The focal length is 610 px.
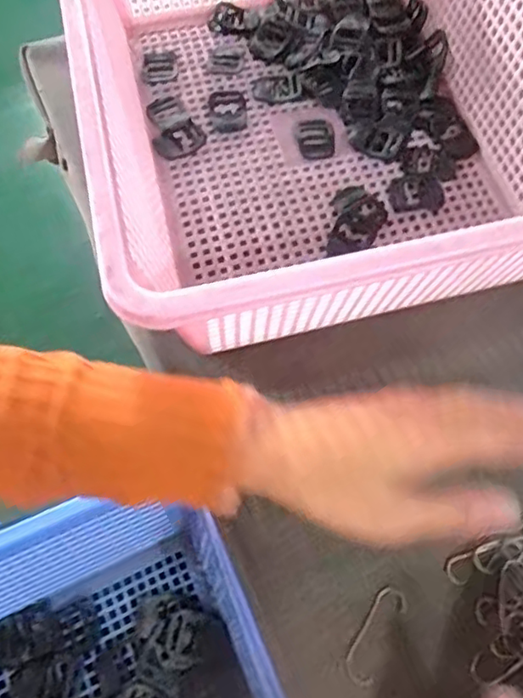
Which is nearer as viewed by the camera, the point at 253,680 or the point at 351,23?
the point at 253,680

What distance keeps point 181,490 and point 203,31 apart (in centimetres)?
41.1

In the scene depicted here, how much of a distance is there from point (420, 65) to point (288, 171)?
0.155 metres

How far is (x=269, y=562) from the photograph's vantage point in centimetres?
34.2

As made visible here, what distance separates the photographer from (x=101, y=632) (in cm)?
44.0

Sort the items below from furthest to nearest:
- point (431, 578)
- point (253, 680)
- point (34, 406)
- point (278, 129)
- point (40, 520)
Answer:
point (278, 129) > point (253, 680) > point (40, 520) > point (431, 578) > point (34, 406)

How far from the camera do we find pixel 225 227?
42.7cm

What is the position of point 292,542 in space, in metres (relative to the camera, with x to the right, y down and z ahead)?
(0.017, 0.102, 0.344)

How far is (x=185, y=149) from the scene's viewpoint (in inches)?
17.89

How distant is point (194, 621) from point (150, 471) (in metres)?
0.194

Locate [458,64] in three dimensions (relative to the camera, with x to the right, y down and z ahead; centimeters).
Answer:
(15.8, -23.0, 46.2)

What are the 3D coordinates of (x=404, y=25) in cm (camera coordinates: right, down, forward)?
(12.3, -27.9, 49.3)

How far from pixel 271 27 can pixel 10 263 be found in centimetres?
96.2

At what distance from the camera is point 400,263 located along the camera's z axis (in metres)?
0.267

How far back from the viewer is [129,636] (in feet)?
1.434

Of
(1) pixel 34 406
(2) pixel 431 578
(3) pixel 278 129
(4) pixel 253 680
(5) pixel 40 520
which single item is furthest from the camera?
(3) pixel 278 129

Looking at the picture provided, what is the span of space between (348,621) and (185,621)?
147mm

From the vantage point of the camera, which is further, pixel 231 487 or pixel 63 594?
pixel 63 594

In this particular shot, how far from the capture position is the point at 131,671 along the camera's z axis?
16.93 inches

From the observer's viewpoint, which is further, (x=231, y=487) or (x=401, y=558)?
(x=401, y=558)

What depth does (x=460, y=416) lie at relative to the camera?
29.3 centimetres

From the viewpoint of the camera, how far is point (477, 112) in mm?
450

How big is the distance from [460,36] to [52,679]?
548 mm
